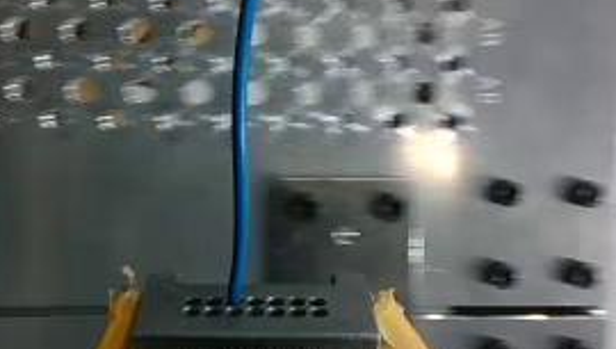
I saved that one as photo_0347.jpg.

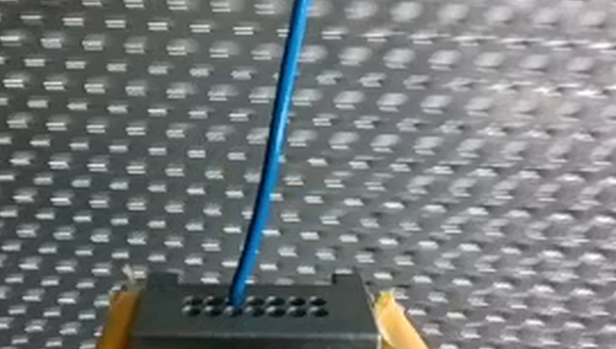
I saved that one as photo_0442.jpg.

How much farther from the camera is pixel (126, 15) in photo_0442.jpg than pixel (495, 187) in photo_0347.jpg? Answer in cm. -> 5.6cm
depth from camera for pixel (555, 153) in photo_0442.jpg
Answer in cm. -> 33.5cm
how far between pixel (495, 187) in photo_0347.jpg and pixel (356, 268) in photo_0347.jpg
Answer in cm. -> 5.9cm
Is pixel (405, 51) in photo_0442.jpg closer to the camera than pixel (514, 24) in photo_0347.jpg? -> nope
